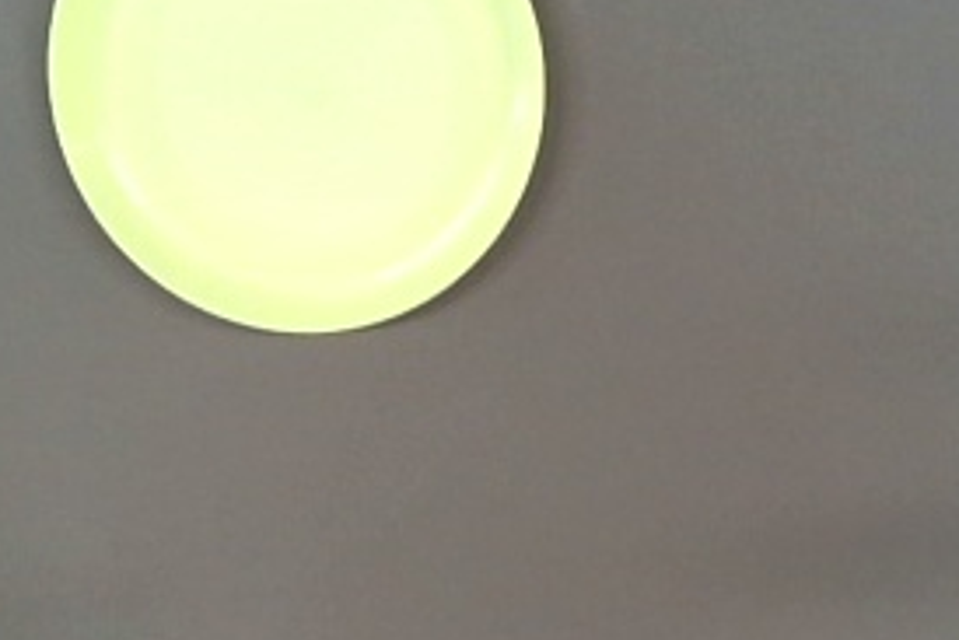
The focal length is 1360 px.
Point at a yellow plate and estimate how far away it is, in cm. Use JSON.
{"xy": [295, 33], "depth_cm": 51.1}
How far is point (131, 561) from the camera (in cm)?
58.9
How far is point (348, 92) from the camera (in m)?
0.518
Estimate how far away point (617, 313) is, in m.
0.551
